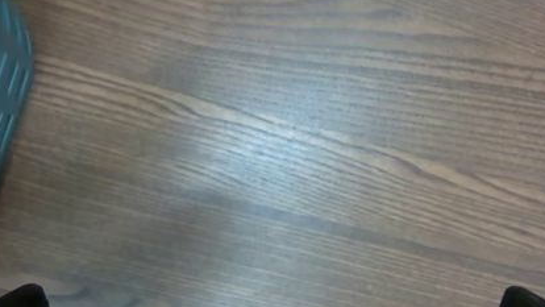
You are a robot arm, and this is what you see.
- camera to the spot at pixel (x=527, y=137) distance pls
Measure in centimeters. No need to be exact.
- 39 cm
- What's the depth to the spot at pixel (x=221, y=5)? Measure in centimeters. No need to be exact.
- 34 cm
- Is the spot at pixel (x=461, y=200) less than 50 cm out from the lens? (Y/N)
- Y
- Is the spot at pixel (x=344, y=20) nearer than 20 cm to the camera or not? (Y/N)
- N
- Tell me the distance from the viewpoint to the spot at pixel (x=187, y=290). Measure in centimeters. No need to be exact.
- 34 cm
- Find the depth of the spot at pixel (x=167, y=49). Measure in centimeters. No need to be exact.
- 34 cm
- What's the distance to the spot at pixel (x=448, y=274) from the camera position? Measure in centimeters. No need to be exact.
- 38 cm
